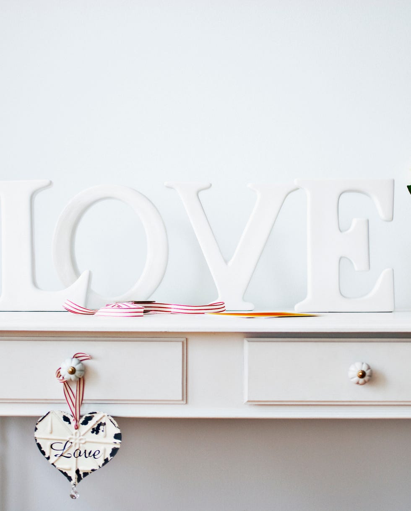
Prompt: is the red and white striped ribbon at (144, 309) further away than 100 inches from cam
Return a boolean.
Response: false

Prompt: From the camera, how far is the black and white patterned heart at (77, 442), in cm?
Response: Maybe 108.2 centimetres.

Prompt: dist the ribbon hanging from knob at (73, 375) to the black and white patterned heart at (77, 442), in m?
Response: Estimated: 0.107 metres.

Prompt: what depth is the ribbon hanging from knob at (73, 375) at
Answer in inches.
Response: Estimated at 42.2 inches.

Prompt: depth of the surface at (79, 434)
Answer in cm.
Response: The surface at (79, 434) sits about 108.2 centimetres away.

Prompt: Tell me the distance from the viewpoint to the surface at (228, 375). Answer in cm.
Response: Roughly 108.7 centimetres from the viewpoint.

